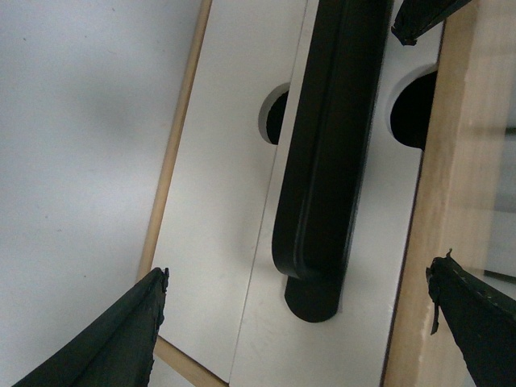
The distance from the camera to the handle at (309,229) comes out to 13 centimeters.
For alignment with the handle at (309,229), the direction of travel is right.
